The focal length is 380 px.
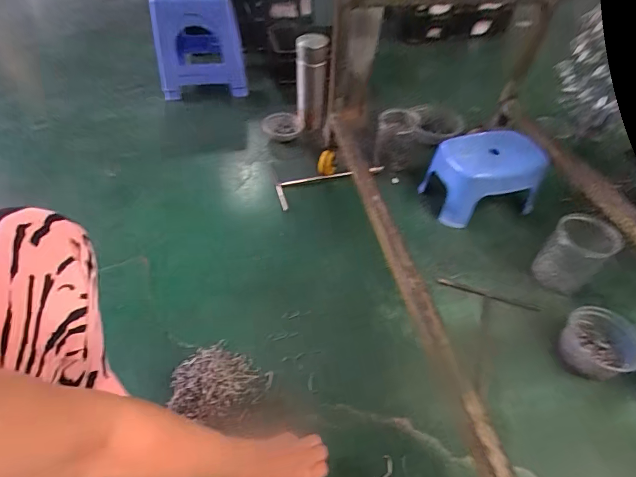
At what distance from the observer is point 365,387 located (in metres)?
0.635

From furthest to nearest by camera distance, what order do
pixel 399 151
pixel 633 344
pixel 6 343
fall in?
pixel 399 151 → pixel 633 344 → pixel 6 343

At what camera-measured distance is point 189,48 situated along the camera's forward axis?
1.365 m

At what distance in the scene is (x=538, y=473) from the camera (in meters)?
0.550

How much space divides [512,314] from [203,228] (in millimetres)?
697

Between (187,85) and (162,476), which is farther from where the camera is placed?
(187,85)

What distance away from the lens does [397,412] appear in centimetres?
60.3

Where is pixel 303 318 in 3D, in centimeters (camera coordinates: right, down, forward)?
(-2.8, 15.1, 71.0)

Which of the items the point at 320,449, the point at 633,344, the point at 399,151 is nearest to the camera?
the point at 320,449

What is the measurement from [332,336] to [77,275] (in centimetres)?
43.5

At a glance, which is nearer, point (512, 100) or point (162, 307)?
point (162, 307)

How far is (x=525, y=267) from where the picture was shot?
81.7 cm

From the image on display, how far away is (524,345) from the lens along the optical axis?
689mm

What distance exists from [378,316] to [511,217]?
0.471m

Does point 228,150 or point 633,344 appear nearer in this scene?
point 633,344

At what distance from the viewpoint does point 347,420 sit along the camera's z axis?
1.954 ft

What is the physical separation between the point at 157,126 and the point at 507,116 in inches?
40.07

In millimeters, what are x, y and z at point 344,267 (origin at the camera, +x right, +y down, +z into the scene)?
(54, 61, 773)

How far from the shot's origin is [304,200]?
37.60 inches

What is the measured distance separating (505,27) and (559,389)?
1981 millimetres

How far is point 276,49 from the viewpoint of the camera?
143.5 cm

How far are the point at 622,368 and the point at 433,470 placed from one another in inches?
14.81

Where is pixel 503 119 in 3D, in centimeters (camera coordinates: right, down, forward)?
(52.1, -33.5, 105.6)
